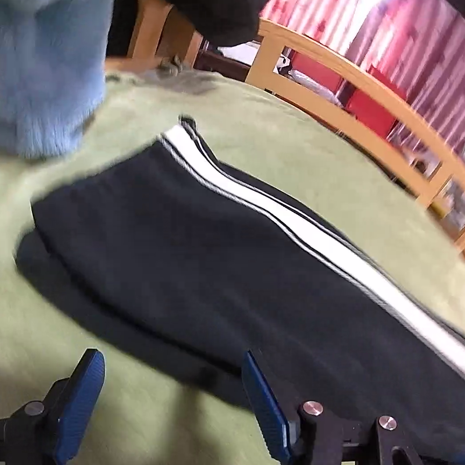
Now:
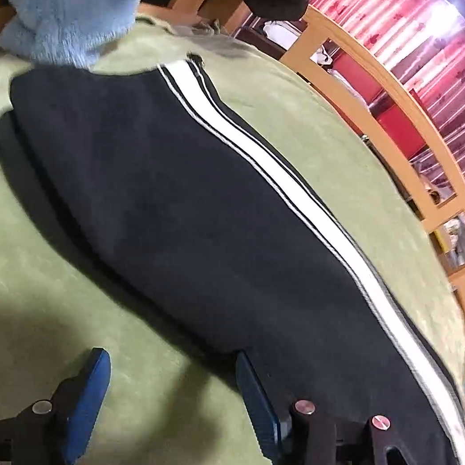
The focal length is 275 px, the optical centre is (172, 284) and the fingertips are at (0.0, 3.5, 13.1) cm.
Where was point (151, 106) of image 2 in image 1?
[164, 183]
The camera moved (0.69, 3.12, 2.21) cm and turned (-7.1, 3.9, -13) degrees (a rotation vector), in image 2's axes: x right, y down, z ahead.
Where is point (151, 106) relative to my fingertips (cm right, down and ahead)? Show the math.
In image 1: (164, 183)
Lens distortion: too large to triangulate
Depth by eye: about 17.1 cm
Right of the camera: about -1.5 cm
Down from the camera: about -13.1 cm
From the fingertips = (right, down, depth) - fingertips = (-1.5, -13.1, 17.1) - (0.0, 3.5, 13.1) = (-1.5, -16.6, 4.0) cm
Would closing now pinch that exact spot? no
